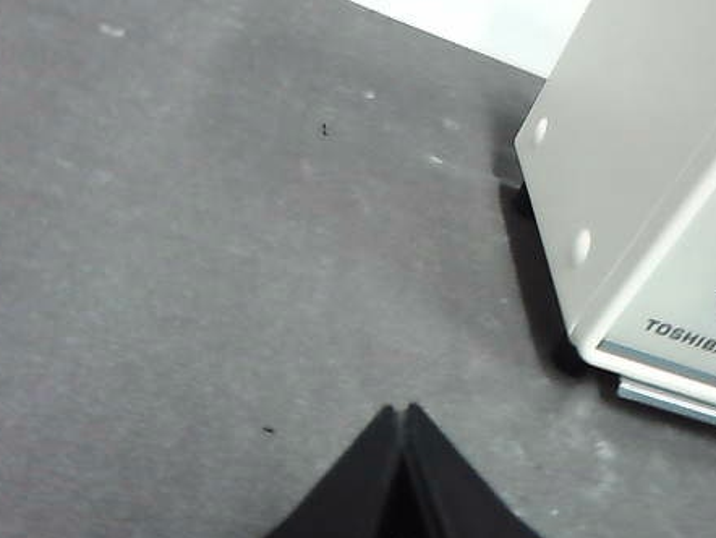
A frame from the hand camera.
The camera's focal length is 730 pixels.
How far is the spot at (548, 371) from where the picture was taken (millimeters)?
From the viewpoint of this photo, the spot at (548, 371) is 356 mm away.
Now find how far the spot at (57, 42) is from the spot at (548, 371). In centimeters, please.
The distance separating the spot at (548, 371) and the spot at (57, 42) is roughly 33.8 cm.
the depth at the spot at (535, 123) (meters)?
The distance between the lens and the spot at (535, 123) is 0.478 m.
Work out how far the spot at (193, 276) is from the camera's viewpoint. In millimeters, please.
The distance from the camera to the spot at (193, 276) is 323 mm.
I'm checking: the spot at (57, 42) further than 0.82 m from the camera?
no
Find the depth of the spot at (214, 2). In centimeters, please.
The estimated depth of the spot at (214, 2) from the camera is 58.6 cm.
